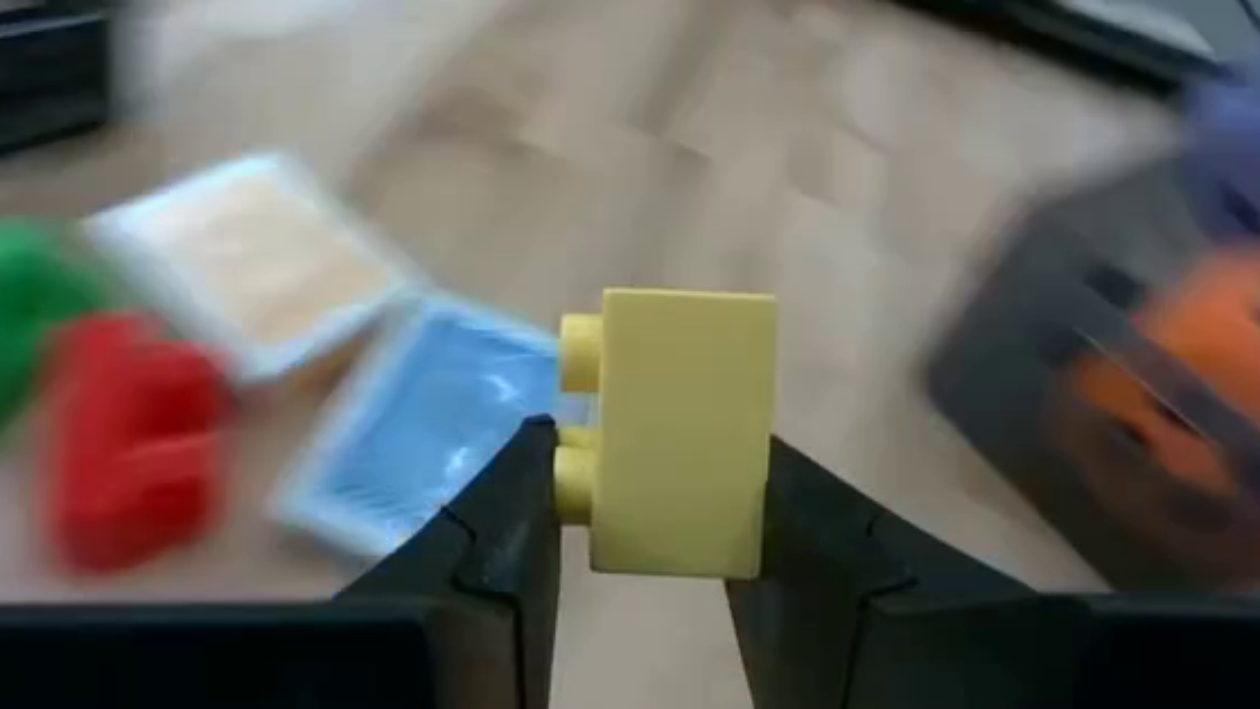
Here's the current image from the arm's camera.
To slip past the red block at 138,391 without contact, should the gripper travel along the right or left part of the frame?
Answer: Right.
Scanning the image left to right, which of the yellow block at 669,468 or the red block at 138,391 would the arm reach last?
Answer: The yellow block.
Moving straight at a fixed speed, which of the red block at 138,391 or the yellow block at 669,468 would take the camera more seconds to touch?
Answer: The red block.
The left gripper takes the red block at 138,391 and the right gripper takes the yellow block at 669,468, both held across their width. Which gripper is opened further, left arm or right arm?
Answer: Left arm.
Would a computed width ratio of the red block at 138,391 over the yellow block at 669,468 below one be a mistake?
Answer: Yes.
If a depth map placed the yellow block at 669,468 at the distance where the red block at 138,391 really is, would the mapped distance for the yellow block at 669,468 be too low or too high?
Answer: Too high.
